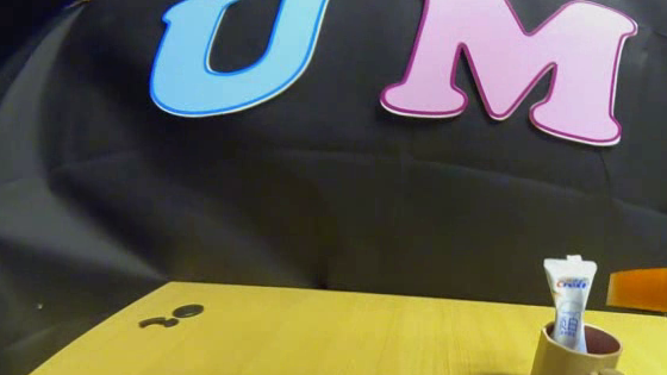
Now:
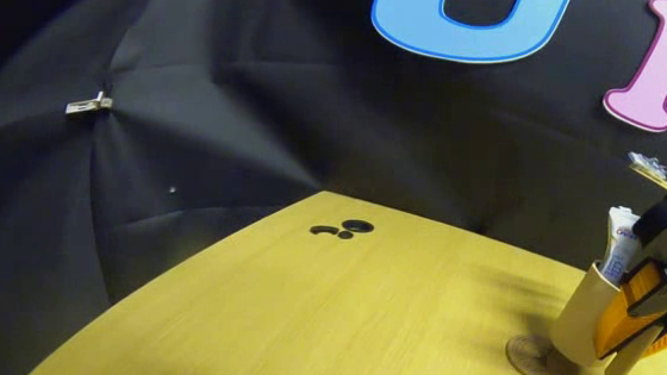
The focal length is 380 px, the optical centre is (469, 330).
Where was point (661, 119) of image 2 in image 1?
[454, 100]
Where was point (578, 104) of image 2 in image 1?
[360, 115]
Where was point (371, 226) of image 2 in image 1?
[201, 308]
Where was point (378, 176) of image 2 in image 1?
[210, 253]
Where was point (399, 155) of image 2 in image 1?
[212, 225]
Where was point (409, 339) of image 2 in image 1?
out of view
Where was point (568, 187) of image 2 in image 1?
[384, 210]
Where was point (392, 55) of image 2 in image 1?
[176, 125]
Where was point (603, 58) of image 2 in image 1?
[372, 58]
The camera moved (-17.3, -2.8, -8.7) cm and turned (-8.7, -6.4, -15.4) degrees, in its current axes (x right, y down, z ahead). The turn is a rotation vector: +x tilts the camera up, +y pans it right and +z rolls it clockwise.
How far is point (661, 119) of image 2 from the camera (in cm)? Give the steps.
Same point in image 1: (454, 100)
Lens distortion: too large to triangulate
Depth ≈ 46.1 cm
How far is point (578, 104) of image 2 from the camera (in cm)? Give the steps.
Same point in image 1: (360, 115)
Lens distortion: too large to triangulate
Depth ≈ 47.8 cm
